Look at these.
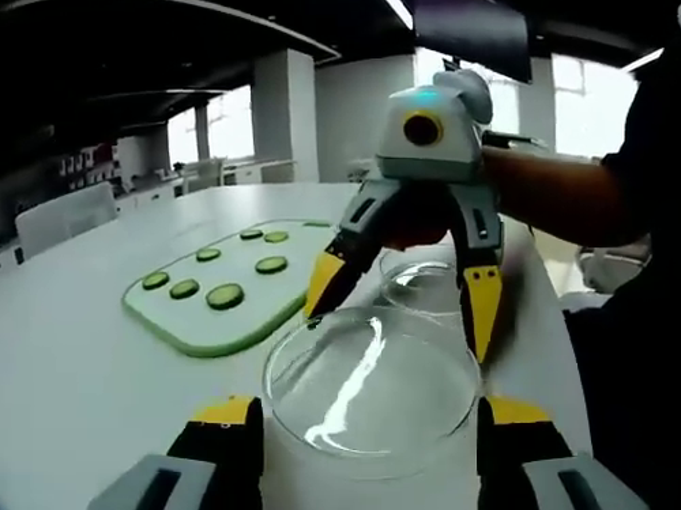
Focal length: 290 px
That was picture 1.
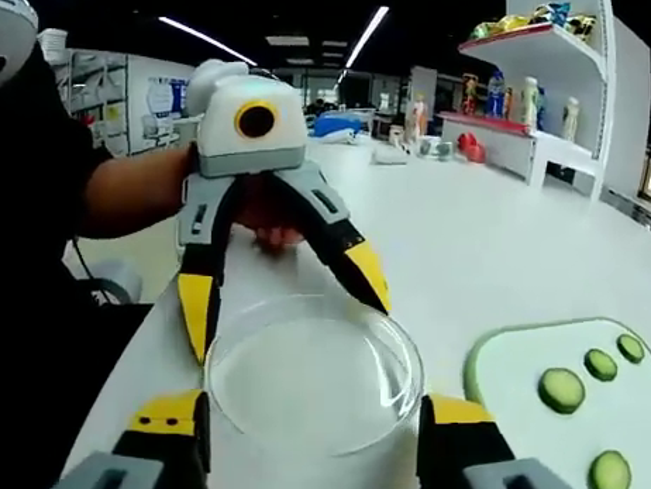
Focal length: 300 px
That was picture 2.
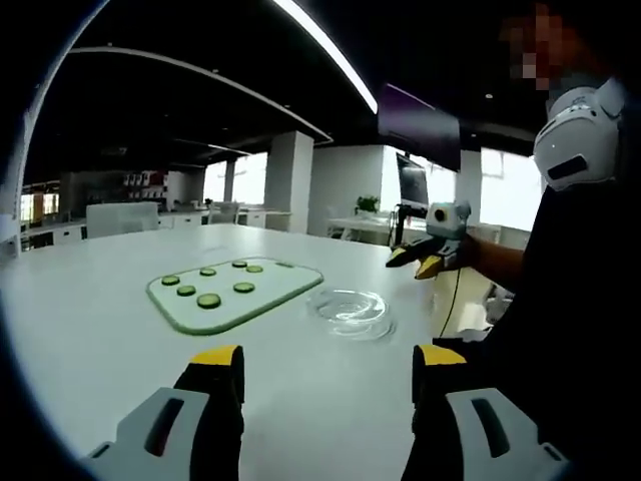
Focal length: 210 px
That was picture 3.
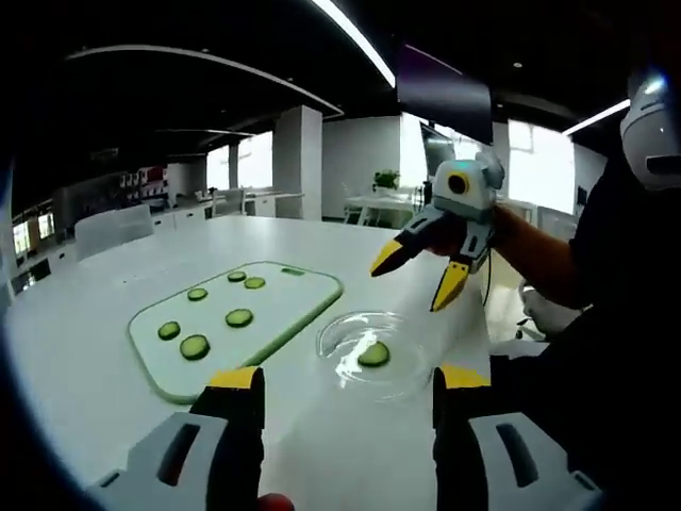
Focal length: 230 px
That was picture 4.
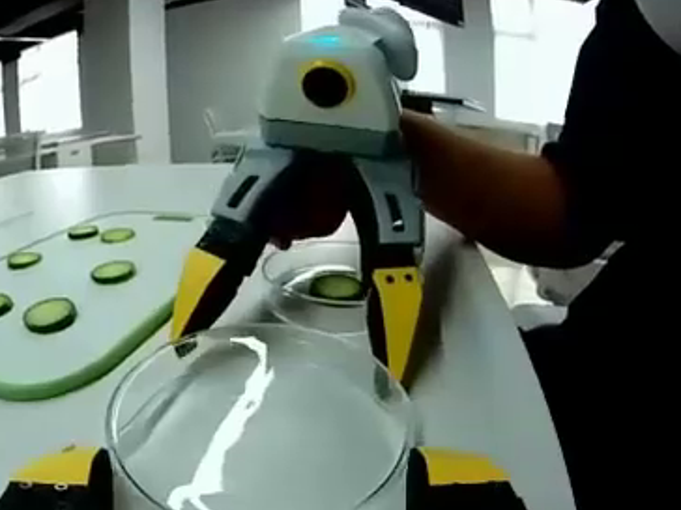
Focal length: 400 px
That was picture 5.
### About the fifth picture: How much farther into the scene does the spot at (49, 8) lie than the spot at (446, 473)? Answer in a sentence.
The camera's distance to the spot at (49, 8) is greater than its distance to the spot at (446, 473) by 3138 mm.

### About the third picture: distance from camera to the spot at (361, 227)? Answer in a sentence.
The distance from the camera to the spot at (361, 227) comes out to 2275 mm.

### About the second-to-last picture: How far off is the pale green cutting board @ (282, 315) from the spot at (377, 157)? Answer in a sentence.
The estimated distance from the pale green cutting board @ (282, 315) to the spot at (377, 157) is 4923 mm.

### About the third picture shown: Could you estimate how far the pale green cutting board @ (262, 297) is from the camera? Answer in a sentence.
By my estimate, the pale green cutting board @ (262, 297) is 280 mm from the camera.

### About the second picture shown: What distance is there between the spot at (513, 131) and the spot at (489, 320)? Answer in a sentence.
The straight-line distance between the spot at (513, 131) and the spot at (489, 320) is 828 mm.

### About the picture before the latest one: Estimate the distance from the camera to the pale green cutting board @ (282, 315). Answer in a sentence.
From where the picture was taken, the pale green cutting board @ (282, 315) is about 248 mm away.

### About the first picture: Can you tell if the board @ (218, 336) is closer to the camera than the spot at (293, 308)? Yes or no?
Yes.

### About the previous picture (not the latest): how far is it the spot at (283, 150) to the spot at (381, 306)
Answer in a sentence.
The distance from the spot at (283, 150) to the spot at (381, 306) is 4757 mm.

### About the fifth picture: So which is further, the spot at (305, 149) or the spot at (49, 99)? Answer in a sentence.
When the spot at (305, 149) and the spot at (49, 99) are compared by camera distance, the farther is the spot at (49, 99).

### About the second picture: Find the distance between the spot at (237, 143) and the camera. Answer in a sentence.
Along the camera's viewing axis, the spot at (237, 143) is 182 mm out.

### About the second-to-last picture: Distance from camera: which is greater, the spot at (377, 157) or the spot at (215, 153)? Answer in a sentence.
Between the spot at (377, 157) and the spot at (215, 153), the one lying at greater depth is the spot at (215, 153).

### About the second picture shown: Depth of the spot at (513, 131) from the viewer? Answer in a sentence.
The spot at (513, 131) lies at roughly 742 mm from the camera.

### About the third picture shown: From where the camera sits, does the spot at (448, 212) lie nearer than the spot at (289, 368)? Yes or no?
No.

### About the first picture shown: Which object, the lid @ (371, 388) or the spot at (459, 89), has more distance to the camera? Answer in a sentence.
Comparing how far the lid @ (371, 388) and the spot at (459, 89) are from the camera, the farther is the spot at (459, 89).

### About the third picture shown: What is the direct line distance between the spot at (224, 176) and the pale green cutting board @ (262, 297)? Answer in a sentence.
The real-world distance between the spot at (224, 176) and the pale green cutting board @ (262, 297) is approximately 6429 mm.

